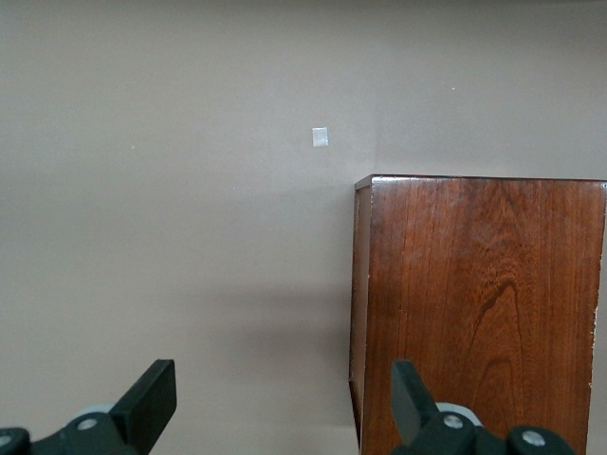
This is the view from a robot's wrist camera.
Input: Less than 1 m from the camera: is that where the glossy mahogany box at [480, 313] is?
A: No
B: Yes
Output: B
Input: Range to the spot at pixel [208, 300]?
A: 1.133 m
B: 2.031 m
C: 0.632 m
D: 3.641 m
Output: C
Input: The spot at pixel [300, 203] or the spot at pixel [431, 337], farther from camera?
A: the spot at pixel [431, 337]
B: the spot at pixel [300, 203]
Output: B
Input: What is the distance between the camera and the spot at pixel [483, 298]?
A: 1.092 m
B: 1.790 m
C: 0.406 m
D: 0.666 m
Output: C
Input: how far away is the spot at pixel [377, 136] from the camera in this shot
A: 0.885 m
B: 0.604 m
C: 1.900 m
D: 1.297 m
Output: B
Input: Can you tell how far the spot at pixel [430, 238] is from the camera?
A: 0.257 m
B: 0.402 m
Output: B
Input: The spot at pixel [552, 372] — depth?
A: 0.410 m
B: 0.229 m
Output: A
